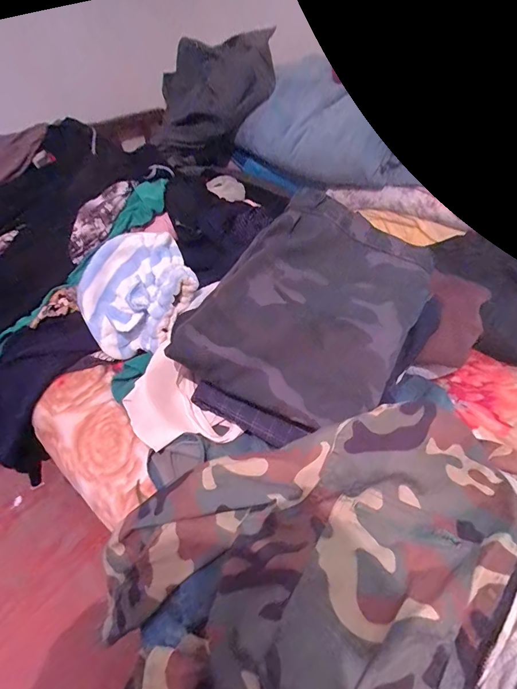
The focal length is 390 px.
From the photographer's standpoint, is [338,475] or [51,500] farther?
[51,500]

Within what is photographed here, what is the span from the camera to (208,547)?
43.1 cm

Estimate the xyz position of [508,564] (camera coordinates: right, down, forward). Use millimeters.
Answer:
(230, 203, 357)

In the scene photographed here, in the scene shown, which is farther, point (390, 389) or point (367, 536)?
point (390, 389)

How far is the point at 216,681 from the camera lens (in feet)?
1.18

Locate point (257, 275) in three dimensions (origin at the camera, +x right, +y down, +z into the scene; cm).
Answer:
(-0.2, -9.5, 53.6)

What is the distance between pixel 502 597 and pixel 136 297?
606 mm

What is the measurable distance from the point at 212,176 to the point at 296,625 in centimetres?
104.3

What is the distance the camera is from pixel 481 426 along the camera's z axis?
2.024ft

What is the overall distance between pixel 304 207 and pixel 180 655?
0.57 meters

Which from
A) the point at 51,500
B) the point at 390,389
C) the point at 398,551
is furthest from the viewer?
the point at 51,500

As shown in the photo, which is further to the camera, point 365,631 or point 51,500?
point 51,500

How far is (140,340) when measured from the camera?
0.68 metres

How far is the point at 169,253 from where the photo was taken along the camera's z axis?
0.70 metres

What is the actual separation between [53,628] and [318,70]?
1680 millimetres

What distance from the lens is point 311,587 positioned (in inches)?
14.31

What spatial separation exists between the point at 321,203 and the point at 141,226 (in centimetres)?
36.0

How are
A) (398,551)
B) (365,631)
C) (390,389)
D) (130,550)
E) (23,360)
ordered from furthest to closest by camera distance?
(23,360) > (390,389) > (130,550) > (398,551) > (365,631)

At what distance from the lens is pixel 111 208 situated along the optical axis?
0.75 metres

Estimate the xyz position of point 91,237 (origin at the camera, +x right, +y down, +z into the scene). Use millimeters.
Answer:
(-325, -208, 756)

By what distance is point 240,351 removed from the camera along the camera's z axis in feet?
1.62

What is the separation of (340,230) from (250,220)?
270mm

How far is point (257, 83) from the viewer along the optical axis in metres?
1.06
